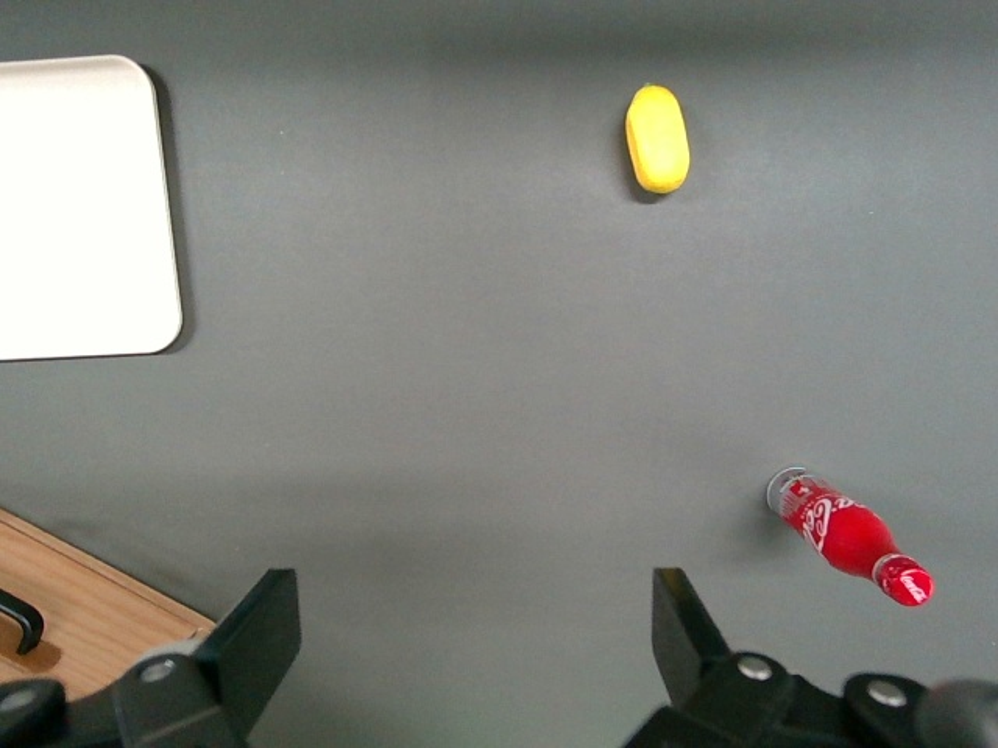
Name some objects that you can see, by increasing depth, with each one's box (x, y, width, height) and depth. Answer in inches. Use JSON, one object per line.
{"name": "red coca-cola bottle", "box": [767, 468, 166, 138], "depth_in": 16.9}
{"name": "yellow oblong object", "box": [625, 84, 66, 109], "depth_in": 19.0}
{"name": "wooden drawer", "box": [0, 510, 214, 190], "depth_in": 21.0}
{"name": "white tray", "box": [0, 56, 182, 304], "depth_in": 21.8}

